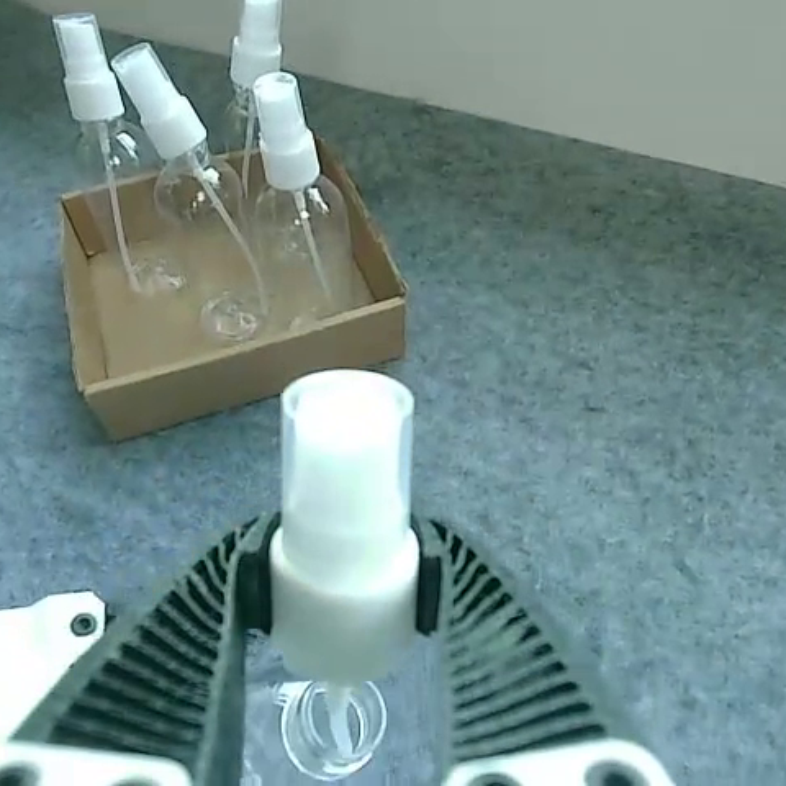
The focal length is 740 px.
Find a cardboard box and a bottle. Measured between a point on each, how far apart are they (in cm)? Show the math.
Cardboard box: pixel (149, 372), depth ≈ 33.1 cm
Bottle: pixel (302, 230), depth ≈ 31.9 cm
Offset in the image plane ≈ 9.3 cm
Depth offset = 33.1 − 31.9 = 1.2 cm
Straight-line distance = √(offset in the image plane² + depth offset²) = √(9.3² + 1.2²) = 9.4 cm
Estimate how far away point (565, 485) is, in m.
0.330
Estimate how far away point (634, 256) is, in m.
0.417
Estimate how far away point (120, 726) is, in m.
0.081
